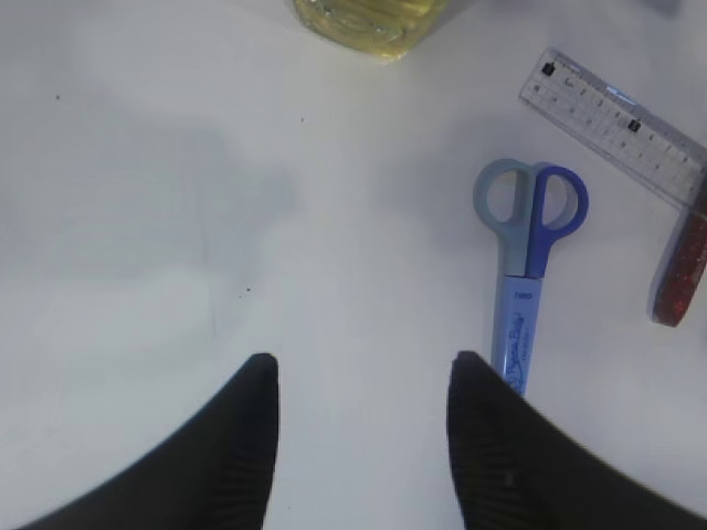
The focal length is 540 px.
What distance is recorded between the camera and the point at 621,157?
0.882 feet

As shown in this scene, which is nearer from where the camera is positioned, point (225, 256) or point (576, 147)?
point (225, 256)

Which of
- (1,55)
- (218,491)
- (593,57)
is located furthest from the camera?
(593,57)

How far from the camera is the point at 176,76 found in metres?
0.237

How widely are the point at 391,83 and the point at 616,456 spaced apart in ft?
0.713

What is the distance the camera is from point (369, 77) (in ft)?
0.821

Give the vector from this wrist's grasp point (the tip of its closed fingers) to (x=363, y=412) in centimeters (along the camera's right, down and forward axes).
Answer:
(0.3, 4.6, 13.6)

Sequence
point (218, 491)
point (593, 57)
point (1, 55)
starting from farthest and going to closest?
point (593, 57) > point (1, 55) > point (218, 491)

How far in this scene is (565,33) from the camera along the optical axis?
0.263 m

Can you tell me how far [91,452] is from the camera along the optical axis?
23.9 centimetres

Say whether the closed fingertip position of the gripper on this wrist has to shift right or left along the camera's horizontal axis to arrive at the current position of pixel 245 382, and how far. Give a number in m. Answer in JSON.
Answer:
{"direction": "left", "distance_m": 0.022}

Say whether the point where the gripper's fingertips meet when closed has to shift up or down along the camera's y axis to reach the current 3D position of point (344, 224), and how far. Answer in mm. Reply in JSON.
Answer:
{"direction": "up", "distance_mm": 43}

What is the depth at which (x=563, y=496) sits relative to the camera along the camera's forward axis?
0.068m

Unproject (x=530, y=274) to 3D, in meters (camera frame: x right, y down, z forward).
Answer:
(0.084, 0.013, 0.259)

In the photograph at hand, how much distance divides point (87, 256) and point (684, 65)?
0.297m

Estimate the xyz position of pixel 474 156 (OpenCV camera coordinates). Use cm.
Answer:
(5.8, -4.4, 26.0)

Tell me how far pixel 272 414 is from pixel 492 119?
0.641 feet

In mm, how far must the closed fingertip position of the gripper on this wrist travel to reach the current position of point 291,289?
133

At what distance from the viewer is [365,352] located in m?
0.256

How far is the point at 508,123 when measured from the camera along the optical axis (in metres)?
0.261

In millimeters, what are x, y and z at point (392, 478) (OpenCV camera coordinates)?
(19, 110, 260)

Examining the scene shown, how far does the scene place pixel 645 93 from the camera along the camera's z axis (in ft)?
0.889

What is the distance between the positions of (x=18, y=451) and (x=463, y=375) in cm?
21.8

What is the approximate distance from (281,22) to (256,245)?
0.328 ft

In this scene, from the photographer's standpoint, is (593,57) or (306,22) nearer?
(306,22)

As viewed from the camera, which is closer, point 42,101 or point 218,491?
point 218,491

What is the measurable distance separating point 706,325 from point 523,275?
10.7cm
